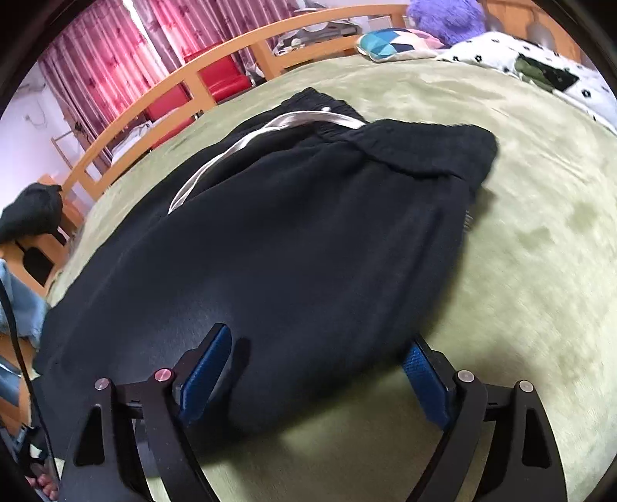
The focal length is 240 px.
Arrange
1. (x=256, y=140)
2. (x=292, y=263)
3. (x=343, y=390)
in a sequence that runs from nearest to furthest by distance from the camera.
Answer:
(x=343, y=390) → (x=292, y=263) → (x=256, y=140)

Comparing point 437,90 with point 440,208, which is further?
point 437,90

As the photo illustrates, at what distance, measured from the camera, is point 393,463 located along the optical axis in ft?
0.233

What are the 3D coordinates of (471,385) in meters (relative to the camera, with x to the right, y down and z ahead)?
(0.054, 0.042, 0.061)

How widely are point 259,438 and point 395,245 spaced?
12.0 cm

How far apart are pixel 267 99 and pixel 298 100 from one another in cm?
37.1

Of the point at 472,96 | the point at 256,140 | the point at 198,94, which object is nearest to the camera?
the point at 256,140

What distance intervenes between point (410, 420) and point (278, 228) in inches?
4.95

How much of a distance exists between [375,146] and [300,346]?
0.450 feet

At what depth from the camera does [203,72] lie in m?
1.295

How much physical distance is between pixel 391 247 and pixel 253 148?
14.9cm

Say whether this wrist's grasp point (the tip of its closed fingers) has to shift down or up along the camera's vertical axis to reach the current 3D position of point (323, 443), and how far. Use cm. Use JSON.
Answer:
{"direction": "down", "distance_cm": 4.4}

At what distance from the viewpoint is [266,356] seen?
0.106 metres

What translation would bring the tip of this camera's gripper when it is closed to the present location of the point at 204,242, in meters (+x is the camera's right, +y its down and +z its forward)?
(-0.072, -0.050, 0.016)

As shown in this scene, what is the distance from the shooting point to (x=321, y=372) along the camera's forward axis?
0.097m

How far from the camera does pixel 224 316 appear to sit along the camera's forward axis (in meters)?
0.125

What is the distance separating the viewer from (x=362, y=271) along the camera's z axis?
11.4 cm

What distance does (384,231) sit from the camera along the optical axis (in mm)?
123

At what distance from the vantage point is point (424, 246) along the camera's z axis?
10.9 centimetres

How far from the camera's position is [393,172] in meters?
0.139

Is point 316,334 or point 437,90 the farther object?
point 437,90

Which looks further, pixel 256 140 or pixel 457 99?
pixel 457 99

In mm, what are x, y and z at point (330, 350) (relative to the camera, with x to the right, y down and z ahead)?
(7, 37, 99)

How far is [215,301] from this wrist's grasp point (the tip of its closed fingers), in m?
0.060

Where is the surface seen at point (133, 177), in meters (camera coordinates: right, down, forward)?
(-0.621, -0.297, 0.613)

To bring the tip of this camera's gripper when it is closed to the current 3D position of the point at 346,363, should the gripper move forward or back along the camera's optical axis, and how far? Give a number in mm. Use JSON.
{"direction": "back", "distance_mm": 33}

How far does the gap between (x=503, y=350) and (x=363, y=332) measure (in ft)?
0.233
